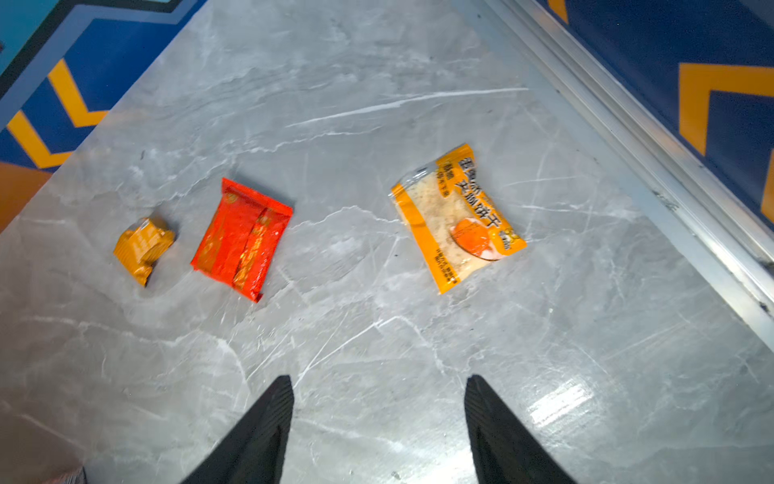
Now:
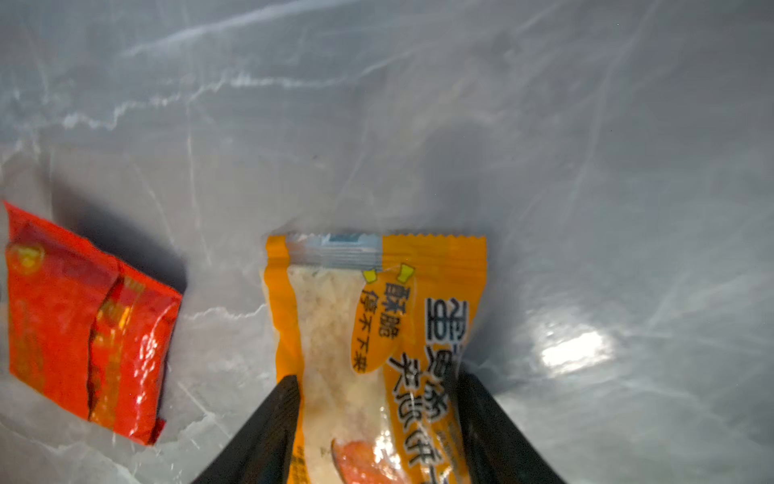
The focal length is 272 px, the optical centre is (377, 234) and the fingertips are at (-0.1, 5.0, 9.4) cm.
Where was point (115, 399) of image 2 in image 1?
[249, 270]
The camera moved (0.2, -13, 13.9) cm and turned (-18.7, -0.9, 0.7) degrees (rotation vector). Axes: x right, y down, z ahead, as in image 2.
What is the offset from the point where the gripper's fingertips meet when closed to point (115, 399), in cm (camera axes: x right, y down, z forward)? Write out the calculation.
Match in image 1: (249, 270)
Lens distortion: small
With the camera's turn undone = (249, 270) rotated by (18.7, 0.9, -0.7) degrees = (253, 182)
Shift in y = 182 - 399 = -217 px
Pixels from centre = 182 - 234 = -52 px
Depth = (focal length * move down - pixels from centre * move ahead) / shift = (272 * (-13) - (-52) * 13.9) / (-217) = (-3536 - (-722.8)) / (-217) = -2813.2 / (-217) = 13.0 cm
Right of the camera ~ -12.5 cm
Down from the camera ~ 7.4 cm
Offset = (right, down, depth) - fingertips = (-12.5, 7.4, 13.0) - (-0.1, 5.0, 9.4) = (-12.4, 2.4, 3.6) cm
Between the fingers? no
